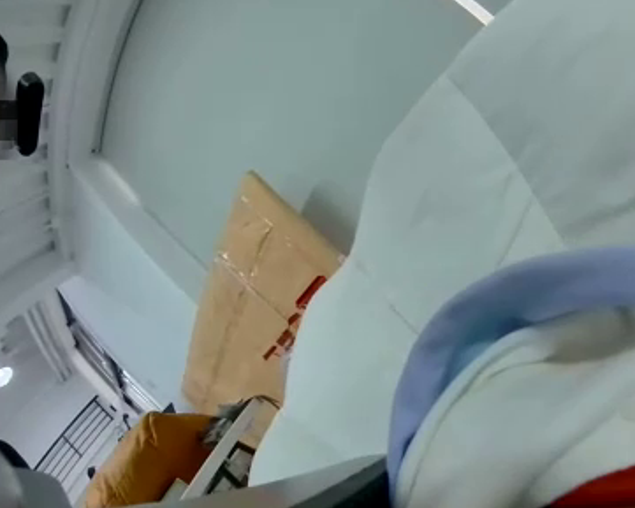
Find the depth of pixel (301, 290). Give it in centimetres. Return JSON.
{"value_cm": 114.6}
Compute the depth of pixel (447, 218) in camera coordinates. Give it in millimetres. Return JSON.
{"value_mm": 233}
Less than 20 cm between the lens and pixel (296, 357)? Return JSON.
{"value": false}
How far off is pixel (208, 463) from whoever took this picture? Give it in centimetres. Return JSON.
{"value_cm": 45.8}
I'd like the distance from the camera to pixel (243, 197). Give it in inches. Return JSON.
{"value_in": 45.5}
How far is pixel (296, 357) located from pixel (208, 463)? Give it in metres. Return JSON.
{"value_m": 0.335}
